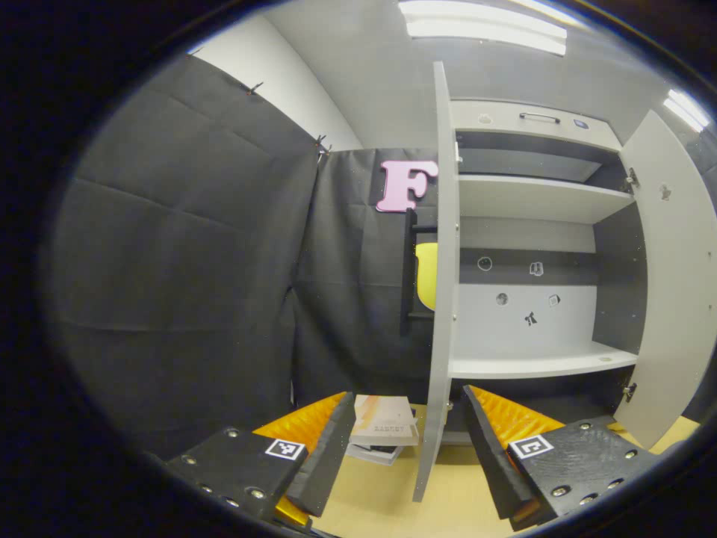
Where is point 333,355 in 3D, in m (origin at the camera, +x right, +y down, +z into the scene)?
(-0.131, 0.457, 1.057)

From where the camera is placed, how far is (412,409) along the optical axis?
812 mm

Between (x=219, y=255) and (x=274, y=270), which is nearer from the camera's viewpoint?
(x=219, y=255)

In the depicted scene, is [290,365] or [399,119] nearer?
[290,365]

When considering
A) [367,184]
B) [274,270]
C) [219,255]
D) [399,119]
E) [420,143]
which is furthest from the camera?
[420,143]

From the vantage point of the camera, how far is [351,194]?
3.917 feet

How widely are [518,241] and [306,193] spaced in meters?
1.06

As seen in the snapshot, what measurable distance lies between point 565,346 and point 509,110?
826mm

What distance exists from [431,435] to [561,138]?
78.0 centimetres

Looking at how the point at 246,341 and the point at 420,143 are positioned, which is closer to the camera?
the point at 246,341

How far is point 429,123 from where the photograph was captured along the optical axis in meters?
2.33

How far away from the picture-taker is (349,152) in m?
1.28

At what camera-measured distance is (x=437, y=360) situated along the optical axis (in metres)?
0.20

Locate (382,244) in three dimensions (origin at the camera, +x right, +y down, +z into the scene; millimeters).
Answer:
(109, -126, 1082)

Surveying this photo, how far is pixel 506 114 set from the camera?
43.2 centimetres

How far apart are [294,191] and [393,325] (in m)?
0.88

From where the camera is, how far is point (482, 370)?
40.4cm

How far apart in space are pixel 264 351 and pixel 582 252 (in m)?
1.28

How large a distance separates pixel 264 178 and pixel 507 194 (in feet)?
3.13

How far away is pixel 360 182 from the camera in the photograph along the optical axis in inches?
47.36

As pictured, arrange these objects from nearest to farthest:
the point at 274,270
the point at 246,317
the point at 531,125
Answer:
the point at 531,125 < the point at 246,317 < the point at 274,270

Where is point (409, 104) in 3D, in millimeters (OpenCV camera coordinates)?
(462, -2115, 2044)

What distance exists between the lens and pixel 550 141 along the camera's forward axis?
39.8 cm
